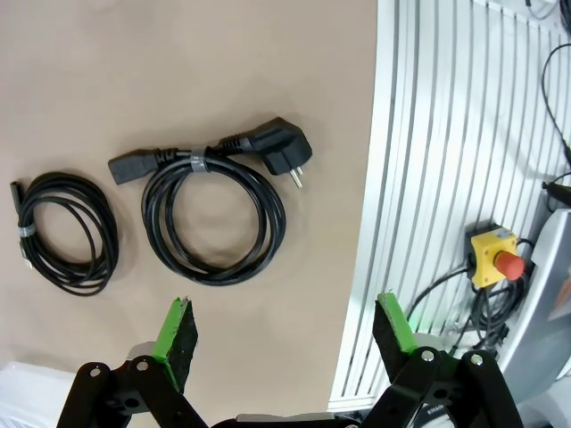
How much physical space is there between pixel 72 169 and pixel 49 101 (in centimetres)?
7.0

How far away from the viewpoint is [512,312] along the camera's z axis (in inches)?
21.03

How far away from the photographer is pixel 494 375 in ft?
0.255

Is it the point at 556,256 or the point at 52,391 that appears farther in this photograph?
the point at 556,256

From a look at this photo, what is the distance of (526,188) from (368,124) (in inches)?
15.97

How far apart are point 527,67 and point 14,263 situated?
770 mm

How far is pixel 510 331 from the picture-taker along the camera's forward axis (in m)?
0.540

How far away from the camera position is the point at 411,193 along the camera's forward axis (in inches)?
17.38

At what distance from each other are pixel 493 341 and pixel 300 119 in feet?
2.173

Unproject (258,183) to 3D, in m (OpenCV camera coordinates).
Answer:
(-0.021, -0.029, 0.249)

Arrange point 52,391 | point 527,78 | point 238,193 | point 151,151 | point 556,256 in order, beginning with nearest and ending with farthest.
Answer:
point 151,151 → point 238,193 → point 52,391 → point 527,78 → point 556,256

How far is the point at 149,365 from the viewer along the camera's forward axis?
0.314 ft

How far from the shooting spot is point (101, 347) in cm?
34.0

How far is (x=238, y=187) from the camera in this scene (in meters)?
0.271

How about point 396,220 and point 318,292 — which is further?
point 396,220

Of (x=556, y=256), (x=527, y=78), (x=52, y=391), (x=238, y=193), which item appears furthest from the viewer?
(x=556, y=256)

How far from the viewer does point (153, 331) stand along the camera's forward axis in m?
0.330

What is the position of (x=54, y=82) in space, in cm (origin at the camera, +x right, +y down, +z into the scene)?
(-20.5, -12.3, 21.8)

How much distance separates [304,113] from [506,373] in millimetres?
735

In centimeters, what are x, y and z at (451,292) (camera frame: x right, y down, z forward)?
(30.3, 13.0, 52.5)

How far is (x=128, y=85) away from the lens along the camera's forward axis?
22.9 cm

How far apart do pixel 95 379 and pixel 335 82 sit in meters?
0.248
